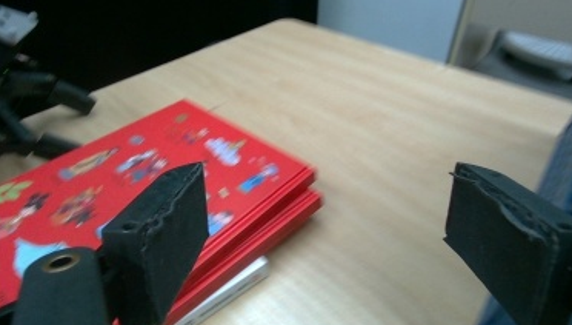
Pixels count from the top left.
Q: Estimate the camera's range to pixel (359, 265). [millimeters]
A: About 229 millimeters
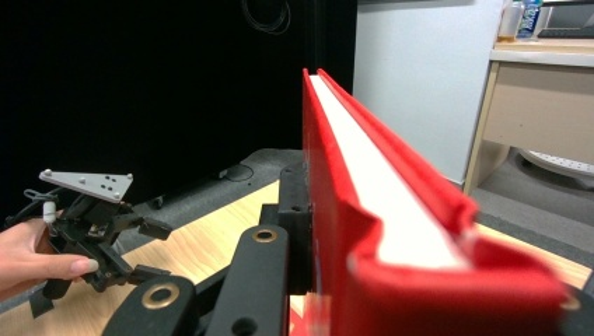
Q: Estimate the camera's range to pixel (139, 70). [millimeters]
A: About 1194 millimeters
